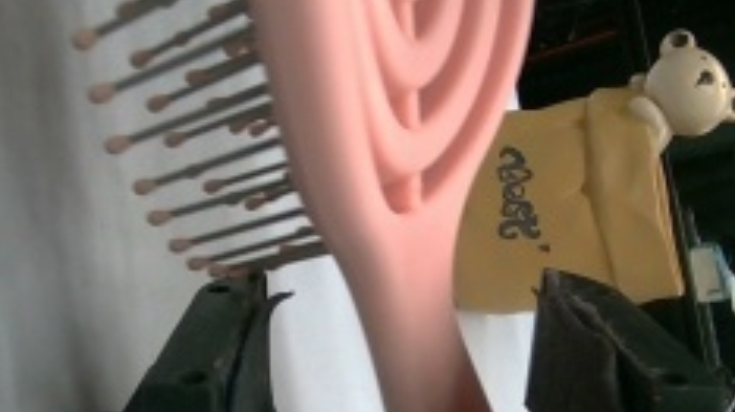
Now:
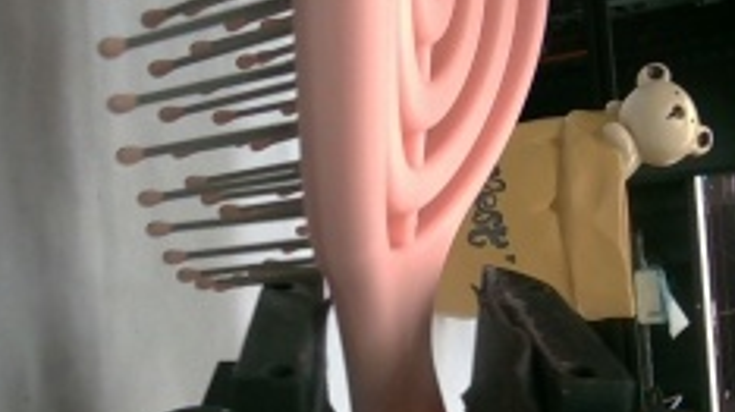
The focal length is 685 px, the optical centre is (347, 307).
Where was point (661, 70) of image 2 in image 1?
[685, 37]
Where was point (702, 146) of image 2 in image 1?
out of view
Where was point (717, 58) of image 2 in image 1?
out of view
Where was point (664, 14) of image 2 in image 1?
out of view
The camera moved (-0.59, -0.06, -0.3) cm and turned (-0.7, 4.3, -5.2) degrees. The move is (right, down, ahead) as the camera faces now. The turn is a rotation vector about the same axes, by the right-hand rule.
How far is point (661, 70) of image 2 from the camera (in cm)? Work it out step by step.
Match in image 1: (685, 37)
Lens distortion: small
Corrected for the turn = (685, 37) rotated by (0.7, -4.3, 5.2) degrees = (647, 65)
Shift in x = 647 - 661 = -14 px
Pixels from centre = 647 - 347 = 300 px
Depth = (focal length · move right - pixels from centre · move ahead) / shift = (685 · (-0.59) - 300 · (-0.3)) / (-14) = (-404.15 - (-90)) / (-14) = -314.15 / (-14) = 22.4 cm
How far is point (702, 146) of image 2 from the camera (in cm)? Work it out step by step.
Match in image 1: out of view, so can't triangulate
Depth ≈ 23.6 cm
